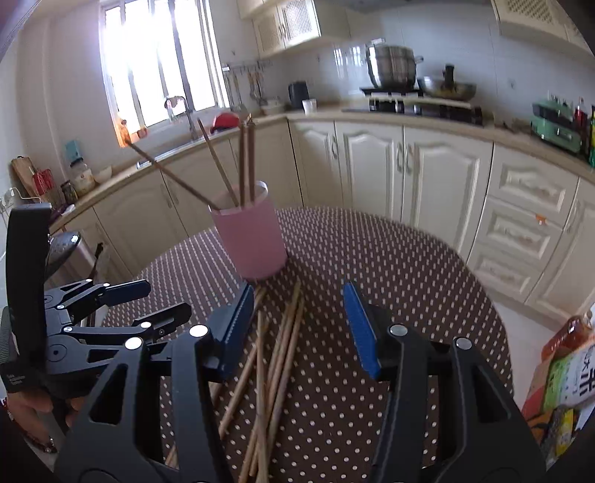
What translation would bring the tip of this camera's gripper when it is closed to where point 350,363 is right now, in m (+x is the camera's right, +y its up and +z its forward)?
(0.047, -0.087, 0.055)

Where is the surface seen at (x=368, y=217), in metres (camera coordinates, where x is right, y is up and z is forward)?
(0.117, 0.023, 0.377)

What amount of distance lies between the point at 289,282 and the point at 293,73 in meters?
2.095

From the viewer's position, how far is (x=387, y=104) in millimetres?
968

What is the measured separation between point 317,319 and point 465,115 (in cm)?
102.7

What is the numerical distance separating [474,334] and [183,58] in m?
2.125

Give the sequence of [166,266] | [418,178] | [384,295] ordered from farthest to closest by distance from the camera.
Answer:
[418,178]
[166,266]
[384,295]

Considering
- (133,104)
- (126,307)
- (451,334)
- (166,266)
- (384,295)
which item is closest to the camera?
(451,334)

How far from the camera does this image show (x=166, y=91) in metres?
1.267

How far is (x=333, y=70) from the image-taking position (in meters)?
1.460

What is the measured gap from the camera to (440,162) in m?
0.763

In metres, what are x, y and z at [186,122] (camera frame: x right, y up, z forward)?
(-0.814, 0.784, 1.392)

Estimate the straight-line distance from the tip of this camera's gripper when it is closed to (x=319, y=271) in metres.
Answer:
0.168

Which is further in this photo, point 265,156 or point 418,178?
point 265,156

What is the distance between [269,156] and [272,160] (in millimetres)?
39

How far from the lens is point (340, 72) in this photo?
56.23 inches

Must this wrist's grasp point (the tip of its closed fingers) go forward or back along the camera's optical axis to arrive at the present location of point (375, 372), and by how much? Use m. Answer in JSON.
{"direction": "back", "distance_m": 0.064}

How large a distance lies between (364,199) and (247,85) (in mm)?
1371

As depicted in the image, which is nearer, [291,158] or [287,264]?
[287,264]

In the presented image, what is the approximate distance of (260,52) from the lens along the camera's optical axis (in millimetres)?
1510

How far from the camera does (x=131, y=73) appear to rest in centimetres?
102.2

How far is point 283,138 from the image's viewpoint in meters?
1.346

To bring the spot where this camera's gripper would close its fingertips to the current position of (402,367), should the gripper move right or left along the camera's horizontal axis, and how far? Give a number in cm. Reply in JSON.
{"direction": "right", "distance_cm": 3.1}

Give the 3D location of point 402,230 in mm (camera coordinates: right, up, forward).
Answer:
(159, 0, 329)

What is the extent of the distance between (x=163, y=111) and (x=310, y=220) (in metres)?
1.640

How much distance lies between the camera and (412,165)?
875 millimetres

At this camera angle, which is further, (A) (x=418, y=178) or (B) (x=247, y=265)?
(A) (x=418, y=178)
